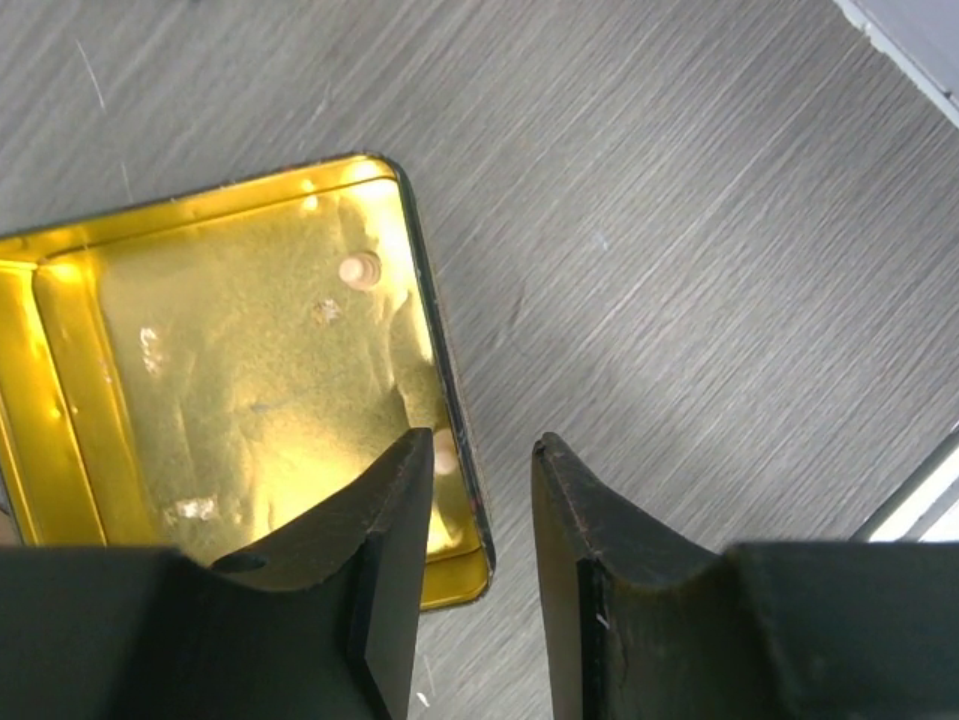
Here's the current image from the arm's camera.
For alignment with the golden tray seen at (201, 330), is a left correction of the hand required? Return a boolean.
True
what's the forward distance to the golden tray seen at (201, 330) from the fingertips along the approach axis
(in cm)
I'd say 11.0 cm.
